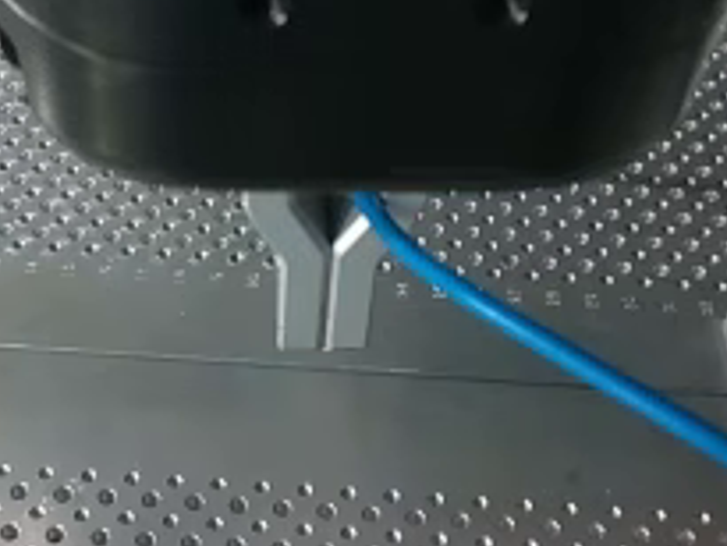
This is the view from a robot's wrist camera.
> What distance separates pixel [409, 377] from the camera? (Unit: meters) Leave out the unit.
0.54
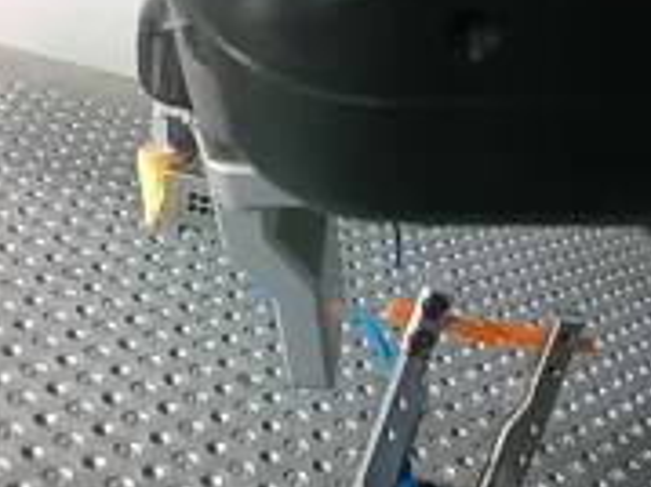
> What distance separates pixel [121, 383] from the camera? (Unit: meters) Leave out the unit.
0.44
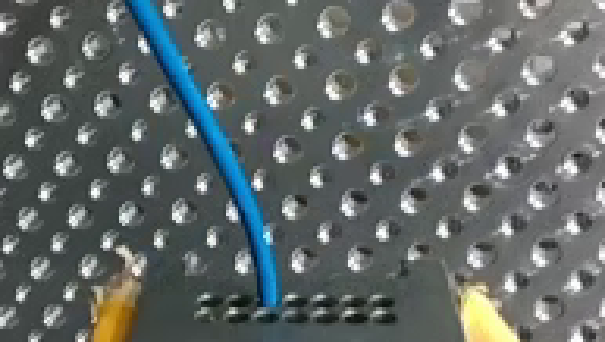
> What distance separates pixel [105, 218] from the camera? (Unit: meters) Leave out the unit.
0.33
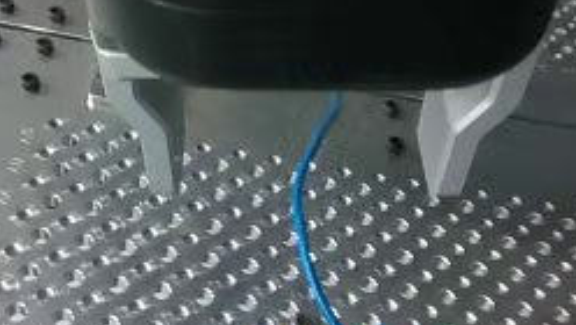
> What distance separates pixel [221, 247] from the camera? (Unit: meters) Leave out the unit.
0.35
